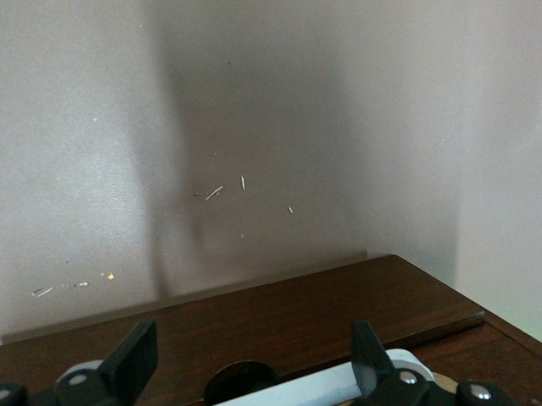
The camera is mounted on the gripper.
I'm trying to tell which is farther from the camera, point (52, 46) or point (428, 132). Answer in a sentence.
Point (428, 132) sits farther back.

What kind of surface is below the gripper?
A dark brown wooden surface

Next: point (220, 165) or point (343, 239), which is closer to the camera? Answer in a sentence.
Point (220, 165) is closer to the camera.

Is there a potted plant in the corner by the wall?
No, there is no potted plant there.

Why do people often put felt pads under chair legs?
Felt pads help keep the chair from scratching the floor and make it quieter to move.

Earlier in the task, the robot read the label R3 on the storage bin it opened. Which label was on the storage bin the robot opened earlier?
R3

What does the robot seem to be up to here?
It seems to be working with a long white object near its gripper, though the exact task isn't clear.

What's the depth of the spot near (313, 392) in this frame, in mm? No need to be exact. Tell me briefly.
Close to 137 mm.

